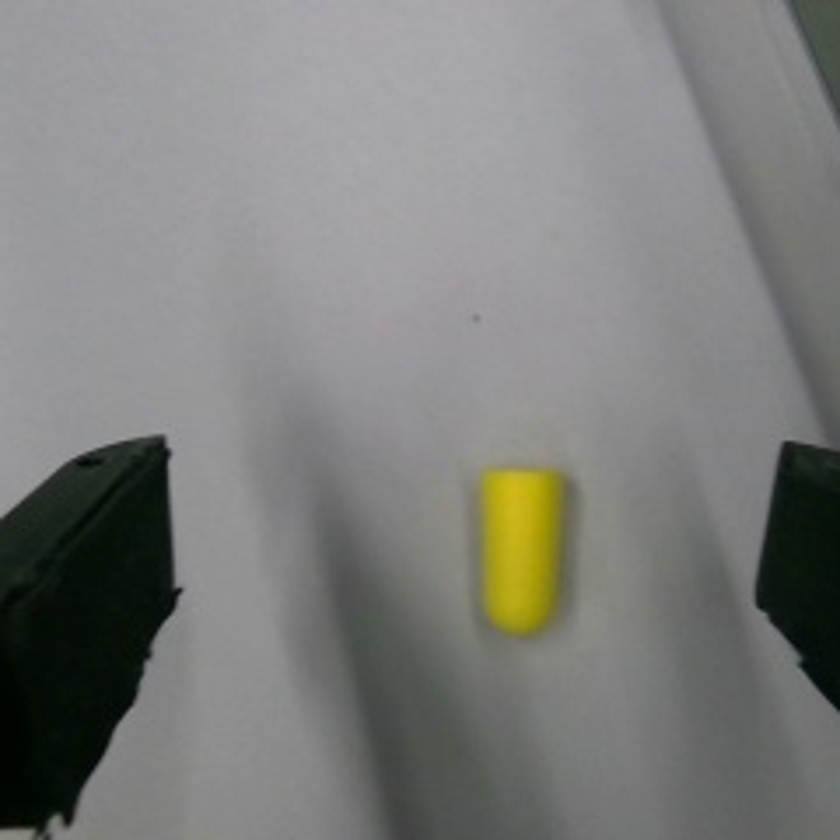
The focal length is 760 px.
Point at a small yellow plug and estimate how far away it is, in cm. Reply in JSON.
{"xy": [523, 547], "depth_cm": 11.0}
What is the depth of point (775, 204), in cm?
12.1
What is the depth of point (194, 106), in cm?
13.8
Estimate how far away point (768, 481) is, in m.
0.115
